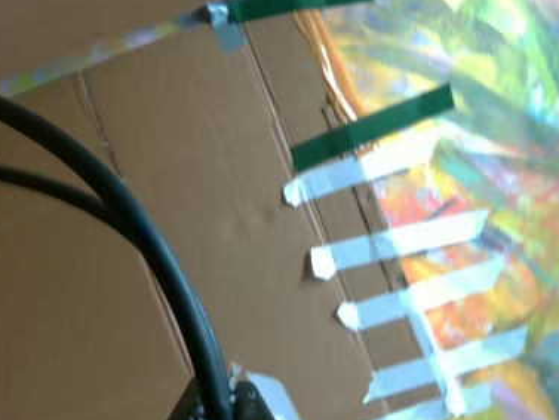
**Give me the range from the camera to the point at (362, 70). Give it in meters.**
0.916 m

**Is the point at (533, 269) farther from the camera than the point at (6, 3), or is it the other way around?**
the point at (533, 269)

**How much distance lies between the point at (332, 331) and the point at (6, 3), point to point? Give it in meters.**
0.736 m

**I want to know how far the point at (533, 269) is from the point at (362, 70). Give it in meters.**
0.489 m

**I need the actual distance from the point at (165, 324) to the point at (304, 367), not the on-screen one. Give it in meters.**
0.272 m

